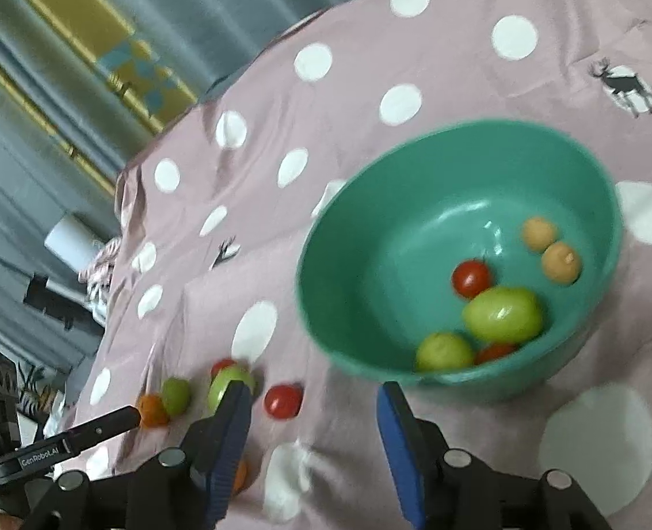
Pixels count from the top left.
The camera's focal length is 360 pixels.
Question: Q: distance between the grey curtain at (44,116) and the green bowl at (372,247)?
A: 1323mm
B: 925mm
C: 1894mm
Answer: A

Question: How far is pixel (176,464) away from pixel (443,409)?
A: 335mm
B: 170mm
C: 239mm
D: 471mm
Answer: B

Question: How far is pixel (598,388) located from the bowl tomato at (471,278)?
A: 53mm
B: 25mm
C: 112mm
Answer: C

Question: hey which is further back, the bowl tomato at (471,278) or the grey curtain at (44,116)
A: the grey curtain
B: the bowl tomato
Answer: A

